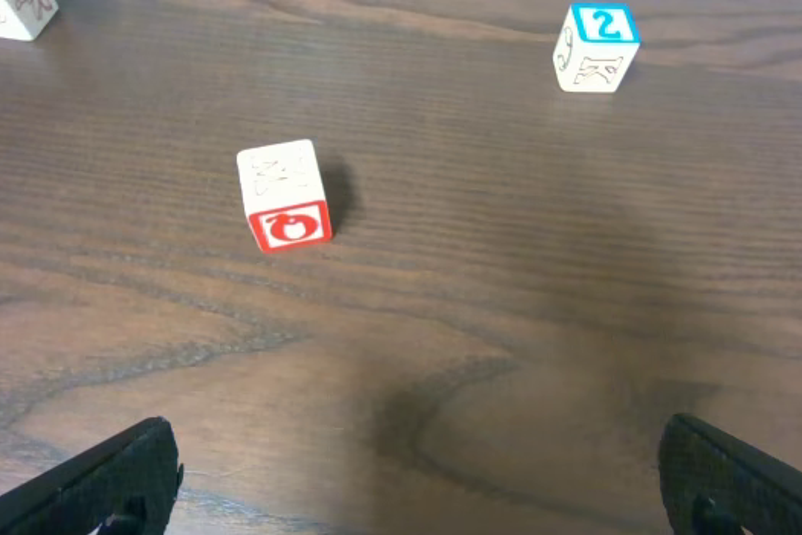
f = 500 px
Input: Quick one: fingertip distance to the plain white block at x=20, y=25?
A) 0.186 meters B) 0.295 meters C) 0.117 meters
Output: B
